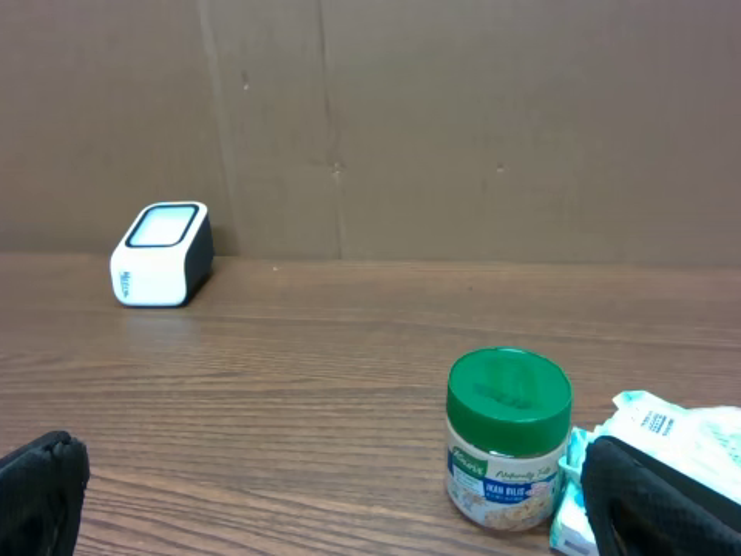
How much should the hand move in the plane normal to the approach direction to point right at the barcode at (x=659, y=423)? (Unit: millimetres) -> The sideways and vertical offset from the gripper's axis to the barcode at (x=659, y=423) is 166 mm to the right and 110 mm down.
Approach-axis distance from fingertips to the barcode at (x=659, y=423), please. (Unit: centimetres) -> The barcode at (x=659, y=423) lies ahead of the gripper tips, along the gripper axis, by 13.7 cm.
